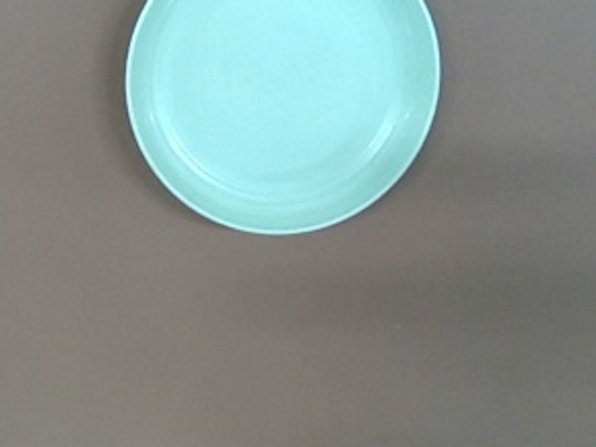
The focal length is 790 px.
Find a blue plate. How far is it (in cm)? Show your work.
Pixel: (285, 64)
Opposite edges: (127, 76), (438, 76)
Size in pixels = 438 - 127 = 311 px
Physical size ~ 19.7 cm
Depth = focal length * physical size / size in pixels = 790 * 19.7 / 311 = 50.0 cm
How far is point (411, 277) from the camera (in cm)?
56.3
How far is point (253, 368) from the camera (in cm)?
58.3
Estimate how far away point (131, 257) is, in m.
0.556
